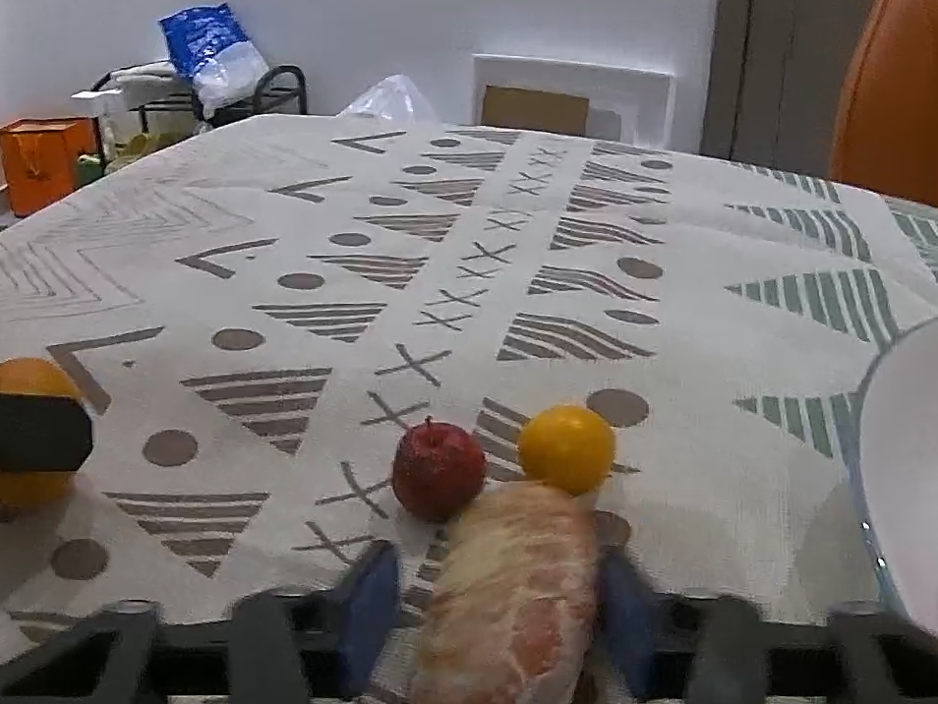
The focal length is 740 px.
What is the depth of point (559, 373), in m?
0.23
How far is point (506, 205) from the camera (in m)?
0.35
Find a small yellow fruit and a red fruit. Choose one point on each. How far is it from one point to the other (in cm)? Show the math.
Small yellow fruit: pixel (564, 448), depth: about 18.5 cm
Red fruit: pixel (439, 466), depth: about 18.0 cm
Offset in the image plane: about 3.2 cm
Depth offset = 18.5 - 18.0 = 0.5 cm
Total distance = sqrt(offset in the image plane^2 + depth offset^2) = sqrt(3.2^2 + 0.5^2) = 3.2 cm
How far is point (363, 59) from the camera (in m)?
1.67
